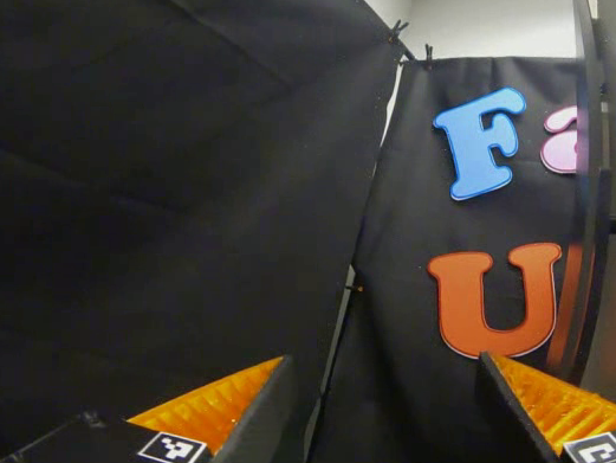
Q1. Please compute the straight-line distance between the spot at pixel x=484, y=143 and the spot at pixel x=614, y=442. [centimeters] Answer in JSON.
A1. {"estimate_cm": 119.9}

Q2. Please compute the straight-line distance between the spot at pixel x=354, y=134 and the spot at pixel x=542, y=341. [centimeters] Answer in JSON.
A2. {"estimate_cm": 89.0}

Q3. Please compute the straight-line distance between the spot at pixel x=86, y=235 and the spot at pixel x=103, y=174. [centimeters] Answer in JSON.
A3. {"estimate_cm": 12.3}

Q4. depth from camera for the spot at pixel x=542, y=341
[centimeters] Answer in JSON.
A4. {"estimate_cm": 85.0}

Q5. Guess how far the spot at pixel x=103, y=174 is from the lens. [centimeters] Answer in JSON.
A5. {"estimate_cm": 60.4}

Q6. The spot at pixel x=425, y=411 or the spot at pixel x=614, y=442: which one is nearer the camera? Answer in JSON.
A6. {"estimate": "spot at pixel x=614, y=442"}

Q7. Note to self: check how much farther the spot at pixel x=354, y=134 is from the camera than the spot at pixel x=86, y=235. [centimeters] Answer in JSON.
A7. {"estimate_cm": 51.6}

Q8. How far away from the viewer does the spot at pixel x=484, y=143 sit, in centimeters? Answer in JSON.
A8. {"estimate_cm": 108.5}

